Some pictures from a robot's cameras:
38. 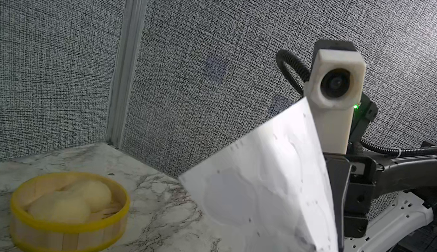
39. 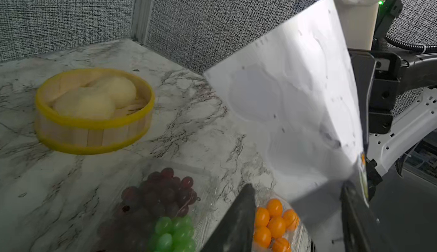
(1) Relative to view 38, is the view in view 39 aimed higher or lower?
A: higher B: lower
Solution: B
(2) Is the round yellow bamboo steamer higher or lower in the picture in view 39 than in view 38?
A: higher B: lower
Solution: A
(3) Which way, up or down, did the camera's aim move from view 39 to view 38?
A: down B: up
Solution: B
